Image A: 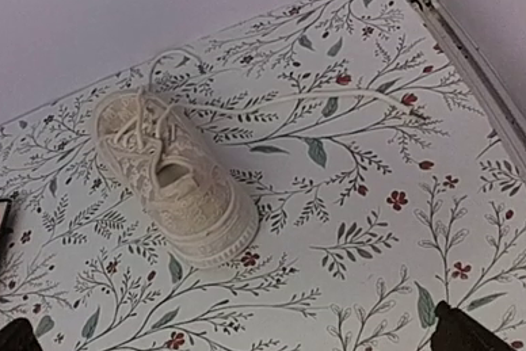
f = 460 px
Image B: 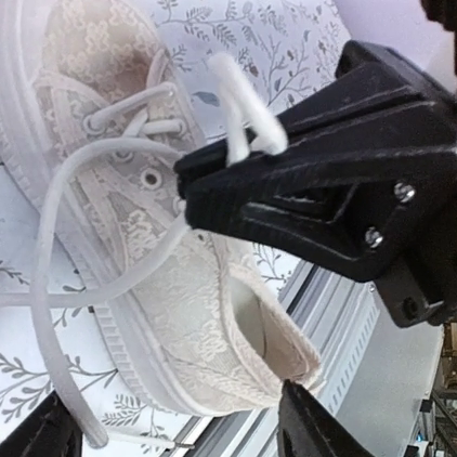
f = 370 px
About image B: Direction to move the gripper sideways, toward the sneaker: left.
